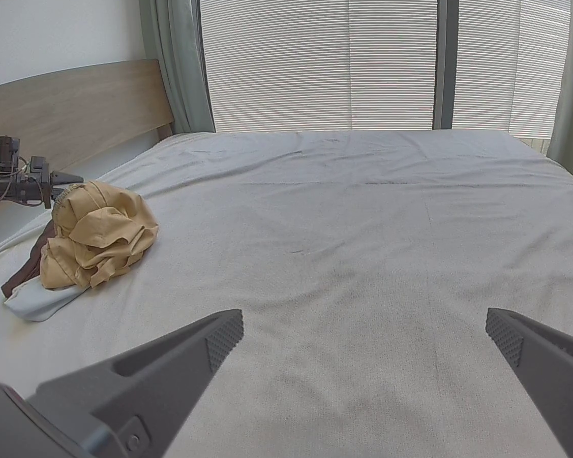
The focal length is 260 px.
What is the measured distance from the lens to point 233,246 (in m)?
0.59

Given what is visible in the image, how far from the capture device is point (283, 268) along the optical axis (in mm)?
503

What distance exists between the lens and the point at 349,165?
862 millimetres

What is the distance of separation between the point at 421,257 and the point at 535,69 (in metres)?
1.41

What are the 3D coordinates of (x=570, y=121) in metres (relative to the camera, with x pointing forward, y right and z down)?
(0.770, 1.459, -0.518)

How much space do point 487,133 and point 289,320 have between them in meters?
1.30

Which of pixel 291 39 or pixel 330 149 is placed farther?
pixel 291 39

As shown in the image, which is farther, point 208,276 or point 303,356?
point 208,276

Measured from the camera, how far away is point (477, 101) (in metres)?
1.04

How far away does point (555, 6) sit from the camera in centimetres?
56.8

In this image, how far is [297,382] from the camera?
12.70 inches

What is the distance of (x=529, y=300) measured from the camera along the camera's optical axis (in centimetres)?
29.6

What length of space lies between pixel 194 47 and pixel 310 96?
2.361ft

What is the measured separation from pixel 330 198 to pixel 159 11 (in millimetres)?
1462

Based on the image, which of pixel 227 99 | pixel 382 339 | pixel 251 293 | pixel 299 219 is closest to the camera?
pixel 382 339

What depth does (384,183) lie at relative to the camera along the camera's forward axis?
716mm

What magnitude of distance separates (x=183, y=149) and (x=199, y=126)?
0.32 metres

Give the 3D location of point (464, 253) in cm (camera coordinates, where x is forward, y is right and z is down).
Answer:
(42.4, 32.7, 5.7)

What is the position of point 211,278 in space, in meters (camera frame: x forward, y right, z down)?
(0.515, -0.143, 0.094)

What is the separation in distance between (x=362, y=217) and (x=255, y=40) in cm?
130.7

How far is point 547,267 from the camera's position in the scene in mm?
325

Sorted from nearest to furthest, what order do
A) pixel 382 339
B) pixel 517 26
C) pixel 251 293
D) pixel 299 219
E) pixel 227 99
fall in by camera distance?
pixel 382 339
pixel 251 293
pixel 299 219
pixel 517 26
pixel 227 99

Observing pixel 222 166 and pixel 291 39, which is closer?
pixel 222 166
